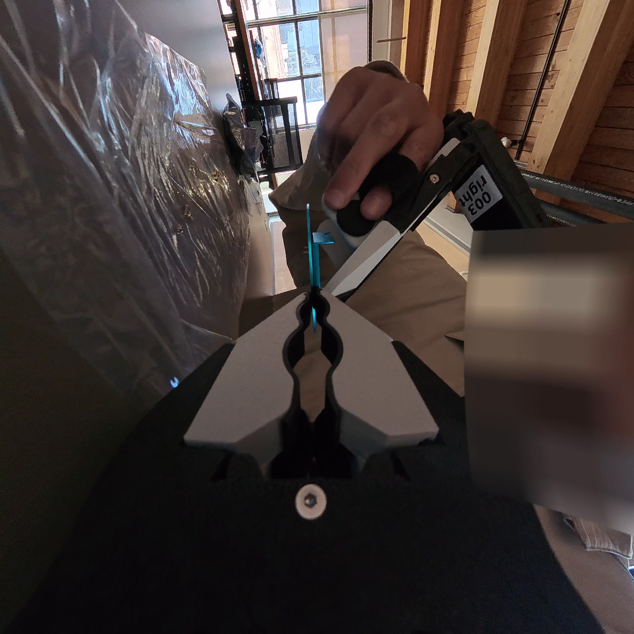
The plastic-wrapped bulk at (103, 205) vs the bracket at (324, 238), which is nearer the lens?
the plastic-wrapped bulk
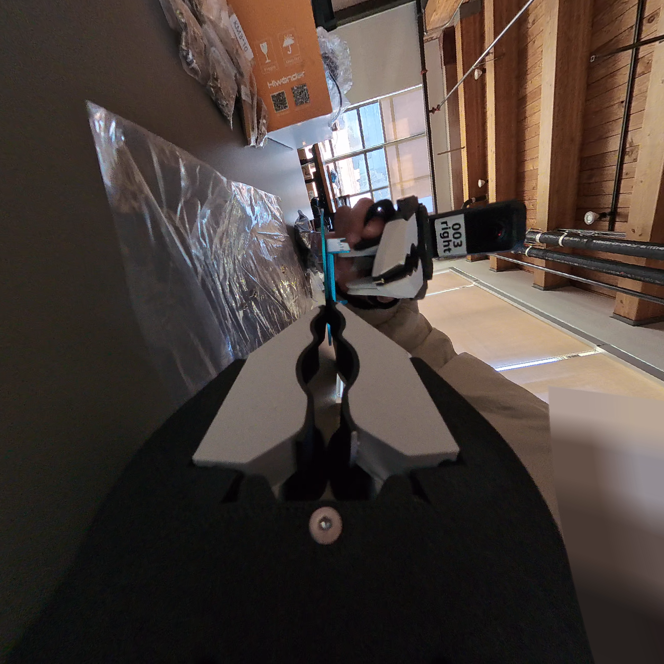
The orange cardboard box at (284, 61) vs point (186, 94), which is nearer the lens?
point (186, 94)
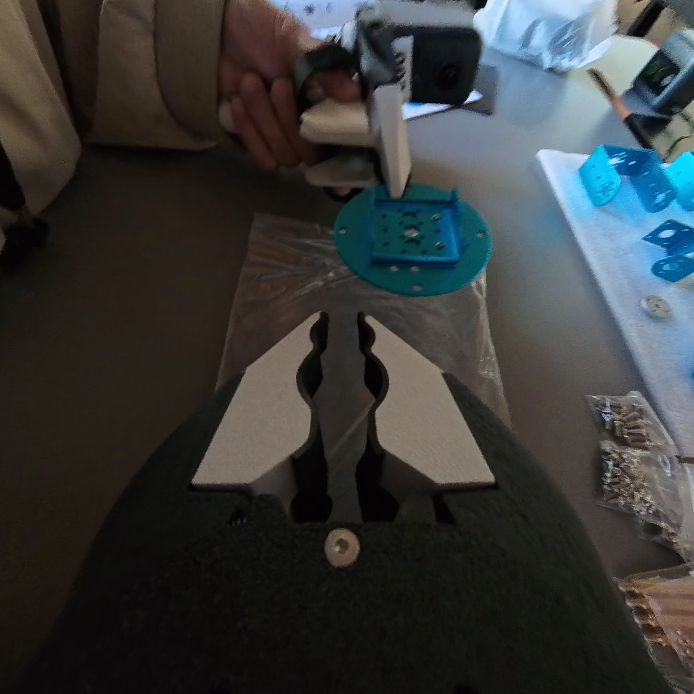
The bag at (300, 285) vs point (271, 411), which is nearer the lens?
point (271, 411)
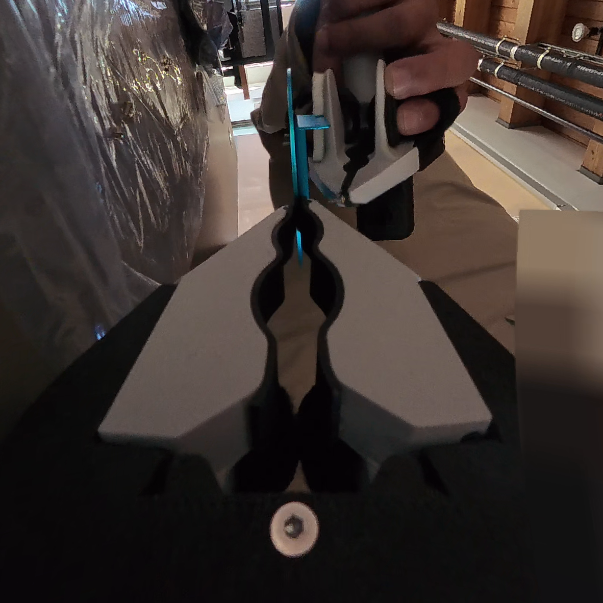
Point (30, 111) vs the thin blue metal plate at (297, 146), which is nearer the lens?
point (30, 111)
